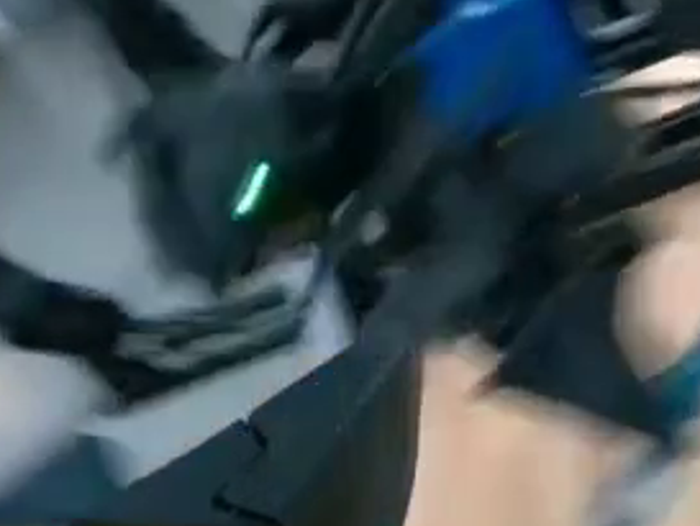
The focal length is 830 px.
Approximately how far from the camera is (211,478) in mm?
68

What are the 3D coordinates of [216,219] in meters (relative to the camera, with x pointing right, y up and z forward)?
(-0.045, 0.016, 0.305)

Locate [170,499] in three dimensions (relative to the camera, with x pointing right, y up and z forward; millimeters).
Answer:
(-13, -17, 65)

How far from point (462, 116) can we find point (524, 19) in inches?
77.98

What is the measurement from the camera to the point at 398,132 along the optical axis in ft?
1.085

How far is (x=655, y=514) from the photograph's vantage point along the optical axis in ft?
1.444

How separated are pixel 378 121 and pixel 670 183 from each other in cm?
35.2

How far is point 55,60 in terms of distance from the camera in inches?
220.67

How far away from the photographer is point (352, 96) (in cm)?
33.4

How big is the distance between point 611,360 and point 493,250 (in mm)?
60

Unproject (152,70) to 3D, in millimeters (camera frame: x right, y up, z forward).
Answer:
(-129, 130, 583)

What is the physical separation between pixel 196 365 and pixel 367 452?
728 millimetres

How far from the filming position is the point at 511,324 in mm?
299

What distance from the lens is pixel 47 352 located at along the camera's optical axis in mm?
780

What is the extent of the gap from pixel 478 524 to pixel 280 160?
11.67 inches

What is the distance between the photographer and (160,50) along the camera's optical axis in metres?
0.577

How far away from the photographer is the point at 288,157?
1.019 ft
